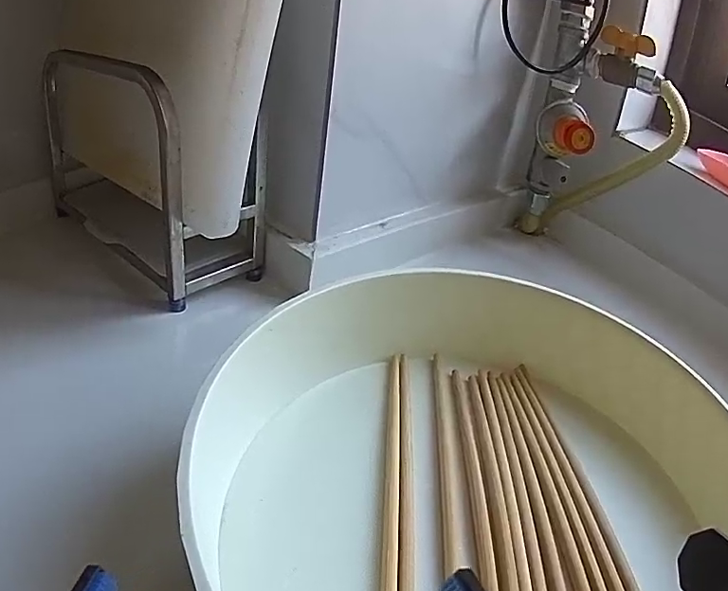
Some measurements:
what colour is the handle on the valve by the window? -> The valve handle is yellow-orange.
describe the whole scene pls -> A round, pale basin sits on a light countertop with a bunch of wooden sticks that look like chopsticks lying in it. Behind it on the left, a white board stands in a metal rack, and on the right there's a valve and hose fitting near a window. Dark and blue tips, likely parts of the gripper, poke in along the bottom and right edges.
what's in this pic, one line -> A wrist-camera view of a counter with thin wooden sticks in a big round tub, a board in a rack and some pipe fittings behind.
Please report the distance between the lens and the spot at (592, 97). Round it. -> 54 centimeters
Any idea how far the spot at (592, 97) is from the spot at (627, 262)? Round it. -> 17 centimeters
Let me check the distance from the wide cream basin near (204, 400) to the metal rack near (172, 171). Round it. -> 18 centimeters
which of the wide cream basin near (204, 400) and the metal rack near (172, 171) does the camera see from farther away -> the metal rack
